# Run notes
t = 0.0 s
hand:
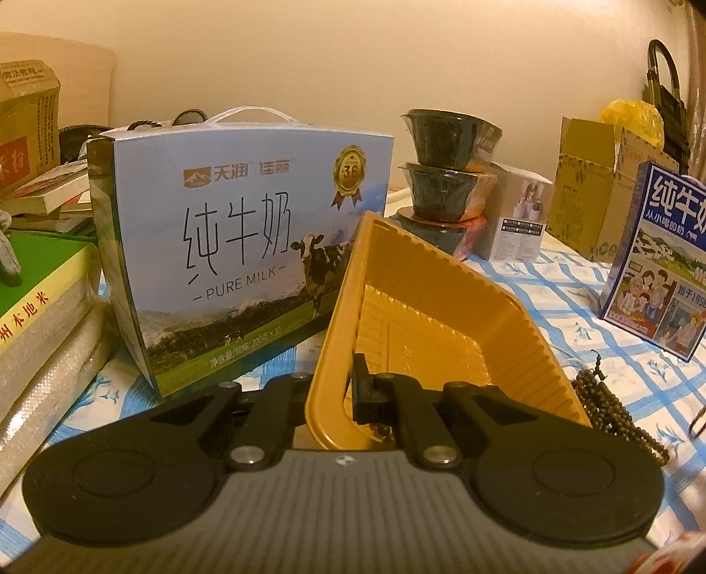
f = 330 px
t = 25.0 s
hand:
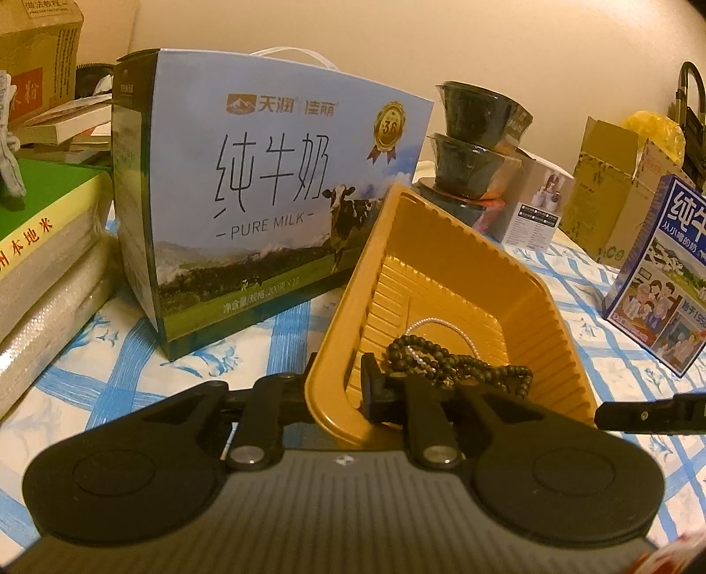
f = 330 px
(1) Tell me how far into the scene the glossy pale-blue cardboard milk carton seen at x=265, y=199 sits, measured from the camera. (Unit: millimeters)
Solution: 207mm
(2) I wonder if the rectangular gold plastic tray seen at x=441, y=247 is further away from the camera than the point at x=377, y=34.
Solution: no
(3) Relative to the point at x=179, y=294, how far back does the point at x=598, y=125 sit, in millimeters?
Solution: 513mm
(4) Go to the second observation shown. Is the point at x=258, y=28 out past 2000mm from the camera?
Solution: no
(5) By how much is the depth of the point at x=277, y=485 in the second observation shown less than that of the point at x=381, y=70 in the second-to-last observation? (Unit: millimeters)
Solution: 902mm
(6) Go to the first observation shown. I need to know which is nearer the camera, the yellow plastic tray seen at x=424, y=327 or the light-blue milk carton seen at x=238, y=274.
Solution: the light-blue milk carton
